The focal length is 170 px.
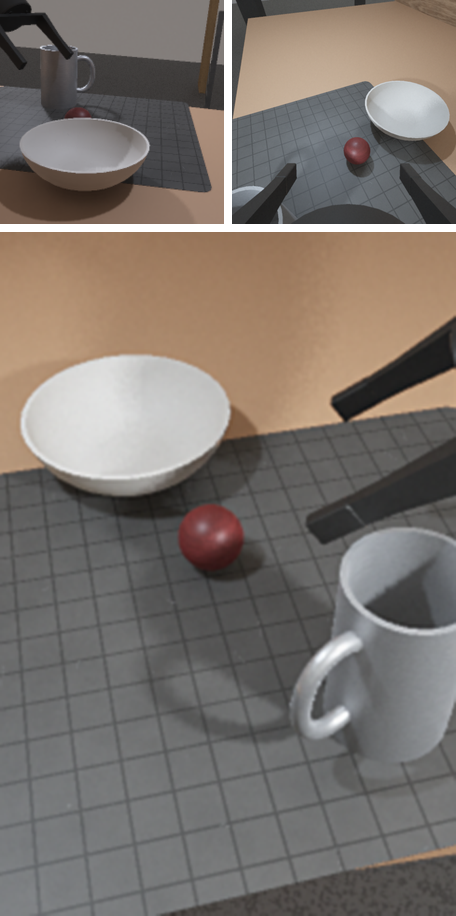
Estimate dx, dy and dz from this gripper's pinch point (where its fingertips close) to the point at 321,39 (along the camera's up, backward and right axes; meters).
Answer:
(0.330, -0.466, -0.088)

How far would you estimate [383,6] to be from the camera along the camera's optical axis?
35.78 inches

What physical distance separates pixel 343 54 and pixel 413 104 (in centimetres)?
29.1

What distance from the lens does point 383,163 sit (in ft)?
0.894

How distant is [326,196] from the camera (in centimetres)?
24.0

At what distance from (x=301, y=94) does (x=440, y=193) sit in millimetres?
334

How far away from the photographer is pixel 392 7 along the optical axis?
88.7 centimetres

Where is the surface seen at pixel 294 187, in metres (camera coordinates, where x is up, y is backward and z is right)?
(-0.113, -0.251, -0.074)

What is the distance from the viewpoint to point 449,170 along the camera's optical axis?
260mm

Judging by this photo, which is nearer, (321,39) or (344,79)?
(344,79)

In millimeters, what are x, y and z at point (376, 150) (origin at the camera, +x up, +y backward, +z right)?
(-67, -290, 58)

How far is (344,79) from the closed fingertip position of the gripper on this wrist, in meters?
0.315

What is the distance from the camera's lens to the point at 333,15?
81.9cm

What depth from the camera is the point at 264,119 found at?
1.145ft

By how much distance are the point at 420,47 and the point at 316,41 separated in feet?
1.197

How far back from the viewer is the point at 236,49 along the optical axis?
6.647ft

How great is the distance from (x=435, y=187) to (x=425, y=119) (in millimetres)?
128

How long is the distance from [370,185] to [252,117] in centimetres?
27.5

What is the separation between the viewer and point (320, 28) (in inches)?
27.49

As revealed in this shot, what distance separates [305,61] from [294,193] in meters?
0.382

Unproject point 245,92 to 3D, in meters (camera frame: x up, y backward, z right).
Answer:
(0.046, -0.413, -0.240)
